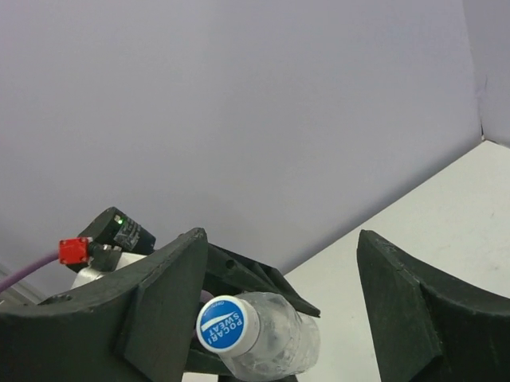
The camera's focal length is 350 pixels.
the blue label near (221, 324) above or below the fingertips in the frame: below
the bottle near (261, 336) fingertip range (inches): 3.7
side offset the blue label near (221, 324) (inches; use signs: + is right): -1.3
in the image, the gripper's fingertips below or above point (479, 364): above
